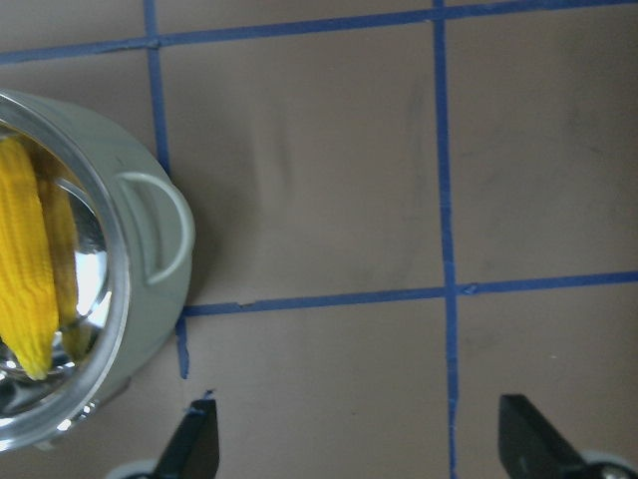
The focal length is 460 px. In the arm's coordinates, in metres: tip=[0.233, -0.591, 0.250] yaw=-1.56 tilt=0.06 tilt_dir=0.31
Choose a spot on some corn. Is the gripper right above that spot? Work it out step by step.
Corn: at (27, 286)
Going straight down, the gripper lands at: (342, 291)
Error right in the image: about -0.224 m
Error up in the image: about 0.022 m
Image right, in the arm's axes = (cos(yaw), sin(yaw)) = (cos(-1.56), sin(-1.56)) = (0.011, -1.000)
Image up, in the arm's axes = (-sin(yaw), cos(yaw)) = (1.000, 0.011)
Move = error right * image right + error up * image up = -0.224 * (0.011, -1.000) + 0.022 * (1.000, 0.011) = (0.020, 0.224) m
New position = tip + move = (0.233, -0.591) + (0.020, 0.224) = (0.253, -0.367) m
Distance to move = sqrt(0.020^2 + 0.224^2) = 0.225 m
Lined up (within 0.02 m)? 0.225 >= 0.02, so no
